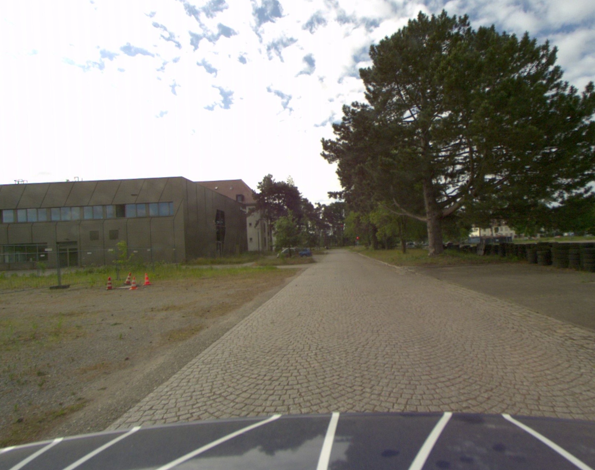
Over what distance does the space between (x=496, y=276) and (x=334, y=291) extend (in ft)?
25.1

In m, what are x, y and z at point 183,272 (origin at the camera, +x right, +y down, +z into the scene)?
(-7.93, 2.74, 24.81)

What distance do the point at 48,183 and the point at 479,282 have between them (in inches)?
1841

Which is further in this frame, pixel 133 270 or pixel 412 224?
pixel 412 224

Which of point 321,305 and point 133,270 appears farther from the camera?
point 133,270

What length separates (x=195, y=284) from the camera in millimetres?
16394

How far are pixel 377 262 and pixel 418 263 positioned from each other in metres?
10.3

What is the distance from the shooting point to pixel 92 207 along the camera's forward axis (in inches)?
1630

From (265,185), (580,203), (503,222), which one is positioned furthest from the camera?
(265,185)

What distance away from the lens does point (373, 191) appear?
16.3 meters

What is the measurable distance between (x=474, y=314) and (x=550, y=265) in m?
11.9

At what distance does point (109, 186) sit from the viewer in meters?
41.1

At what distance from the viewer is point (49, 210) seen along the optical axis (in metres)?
42.2

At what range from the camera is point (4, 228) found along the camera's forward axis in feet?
140

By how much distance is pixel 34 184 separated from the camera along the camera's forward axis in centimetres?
4219

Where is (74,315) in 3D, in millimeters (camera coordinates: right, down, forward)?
(-6083, 2258, 9954)

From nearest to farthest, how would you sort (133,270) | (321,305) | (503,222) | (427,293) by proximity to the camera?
(321,305), (427,293), (503,222), (133,270)

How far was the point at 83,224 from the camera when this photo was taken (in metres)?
41.4

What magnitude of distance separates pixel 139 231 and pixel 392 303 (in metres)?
37.5

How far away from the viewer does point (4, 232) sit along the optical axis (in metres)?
42.5

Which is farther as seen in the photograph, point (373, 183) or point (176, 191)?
point (176, 191)

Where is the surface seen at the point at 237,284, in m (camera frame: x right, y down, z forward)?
(-2.66, 2.36, 15.94)

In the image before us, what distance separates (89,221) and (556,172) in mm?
44633
